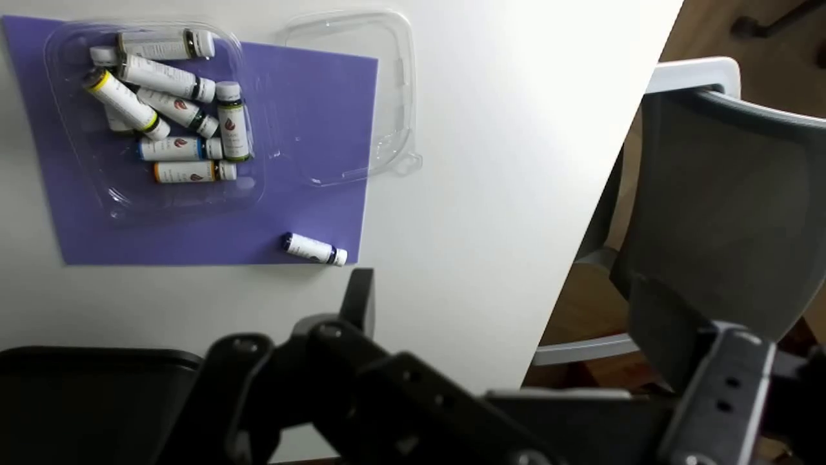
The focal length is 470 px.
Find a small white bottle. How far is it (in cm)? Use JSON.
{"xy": [107, 89], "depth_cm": 40.3}
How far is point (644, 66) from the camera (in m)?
0.574
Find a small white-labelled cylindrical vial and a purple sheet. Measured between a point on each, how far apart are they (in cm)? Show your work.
Small white-labelled cylindrical vial: at (299, 246), depth ~ 56.0 cm
Purple sheet: at (224, 225), depth ~ 54.7 cm
Gap across the image ~ 8.7 cm
Depth gap = 56.0 - 54.7 = 1.3 cm
Straight-line distance = sqrt(gap across the image**2 + depth gap**2) = sqrt(8.7**2 + 1.3**2) = 8.8 cm
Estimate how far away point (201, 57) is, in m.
0.439
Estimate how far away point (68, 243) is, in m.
0.517
